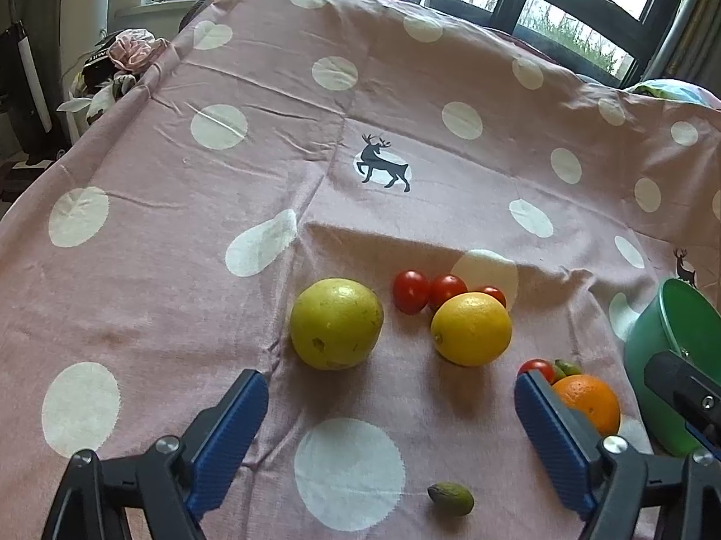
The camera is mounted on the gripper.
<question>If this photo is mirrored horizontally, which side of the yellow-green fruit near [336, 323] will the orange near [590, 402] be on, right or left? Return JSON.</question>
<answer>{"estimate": "left"}</answer>
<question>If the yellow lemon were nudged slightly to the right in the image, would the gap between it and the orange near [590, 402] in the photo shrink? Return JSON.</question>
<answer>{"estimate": "yes"}</answer>
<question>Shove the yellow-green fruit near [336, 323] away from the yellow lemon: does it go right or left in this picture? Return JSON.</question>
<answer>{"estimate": "left"}</answer>
